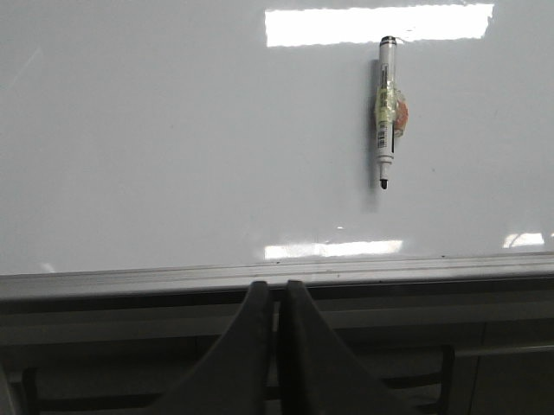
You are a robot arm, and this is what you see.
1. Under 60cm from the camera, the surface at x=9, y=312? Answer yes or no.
yes
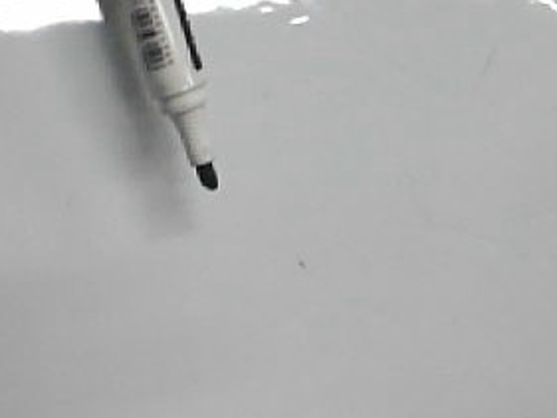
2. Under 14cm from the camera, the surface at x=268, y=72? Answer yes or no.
no
